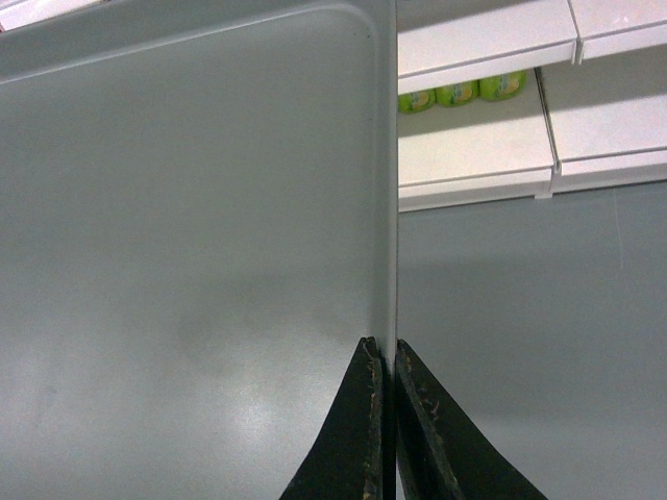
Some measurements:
more distant: the spot at pixel (x=466, y=142) or the spot at pixel (x=523, y=478):
spot at pixel (x=466, y=142)
lens-to-spot at pixel (x=298, y=363) distance (m):
0.11
the spot at pixel (x=178, y=229) camera depth (m):
0.14
the spot at pixel (x=430, y=409) distance from lens (m):
0.07
camera depth of the spot at pixel (x=155, y=427) (m):
0.11
camera range to the spot at pixel (x=285, y=43) (m):
0.16
